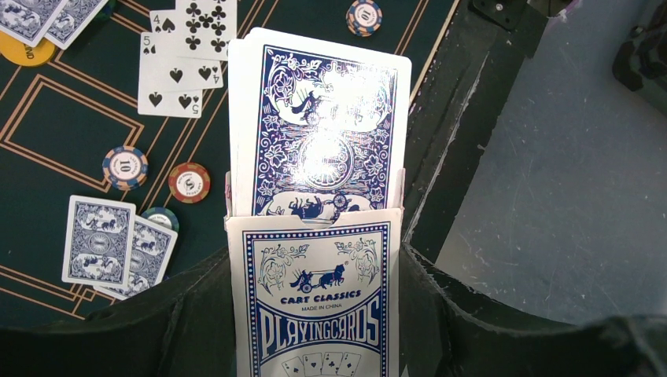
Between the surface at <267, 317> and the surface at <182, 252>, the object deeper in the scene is the surface at <182, 252>.
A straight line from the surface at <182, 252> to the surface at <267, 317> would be 33 centimetres long.
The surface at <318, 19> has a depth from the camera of 39 centimetres.
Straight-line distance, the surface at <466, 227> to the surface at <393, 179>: 33 centimetres.
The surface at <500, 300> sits 43 centimetres from the camera.
